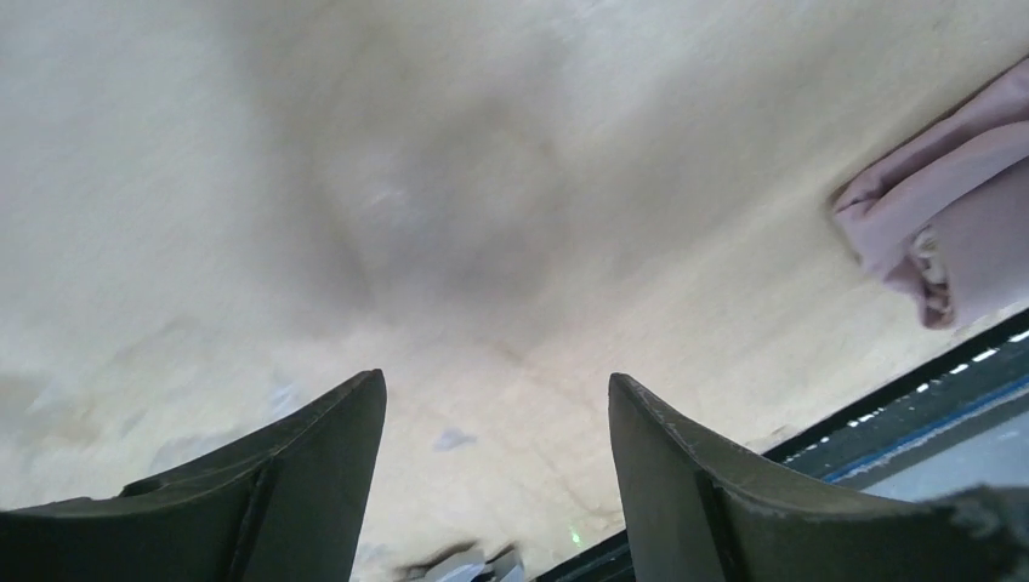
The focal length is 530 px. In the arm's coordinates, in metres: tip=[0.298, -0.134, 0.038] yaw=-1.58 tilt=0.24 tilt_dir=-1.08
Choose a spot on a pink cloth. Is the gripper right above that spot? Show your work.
Pink cloth: at (931, 211)
Where the gripper would land: (478, 308)
Error right in the image ≈ 0.151 m
Error up in the image ≈ 0.025 m
Image right, in the arm's axes = (cos(yaw), sin(yaw)) = (cos(-1.58), sin(-1.58)) = (-0.009, -1.000)
Image up, in the arm's axes = (-sin(yaw), cos(yaw)) = (1.000, -0.009)
Move = error right · image right + error up · image up = 0.151 · (-0.009, -1.000) + 0.025 · (1.000, -0.009) = (0.024, -0.151) m
New position = tip + move = (0.298, -0.134) + (0.024, -0.151) = (0.322, -0.285) m
Length of the move = √(0.024² + (-0.151)²) = 0.153 m
Lined up (within 0.02 m)? 0.153 ≥ 0.02, so no
